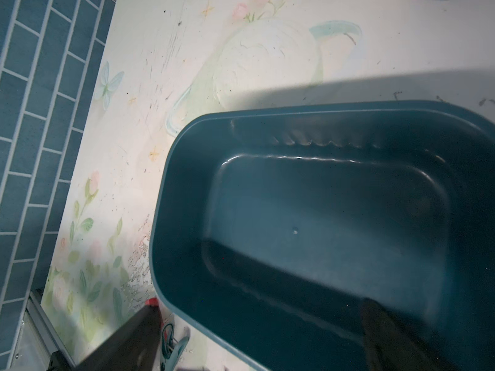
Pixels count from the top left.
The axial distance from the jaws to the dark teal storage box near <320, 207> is 10.4 cm.
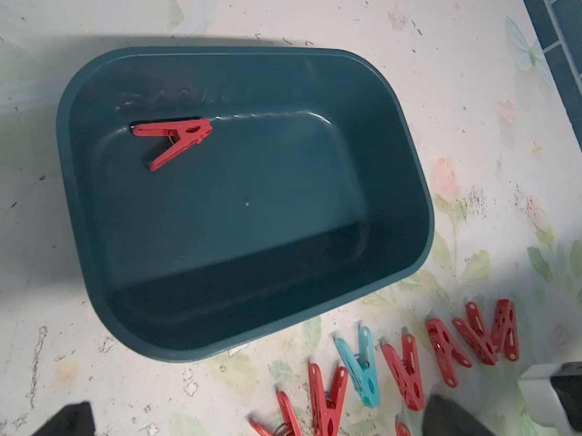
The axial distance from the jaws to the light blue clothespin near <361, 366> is 13.9 cm.
